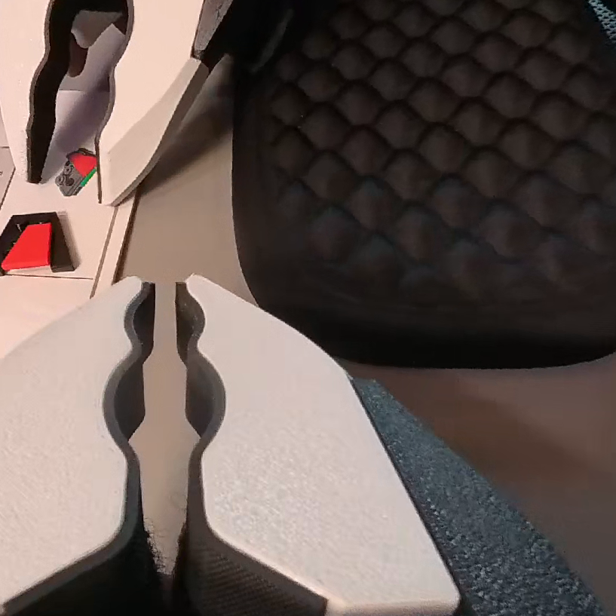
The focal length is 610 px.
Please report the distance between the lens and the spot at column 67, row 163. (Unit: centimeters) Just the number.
21.5
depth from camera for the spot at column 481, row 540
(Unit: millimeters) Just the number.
76
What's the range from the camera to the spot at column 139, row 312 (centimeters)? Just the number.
11.2
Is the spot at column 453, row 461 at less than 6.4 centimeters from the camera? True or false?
false
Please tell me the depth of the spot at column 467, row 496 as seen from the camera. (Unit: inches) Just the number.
3.2
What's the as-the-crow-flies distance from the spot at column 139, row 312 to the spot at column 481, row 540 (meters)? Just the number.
0.068
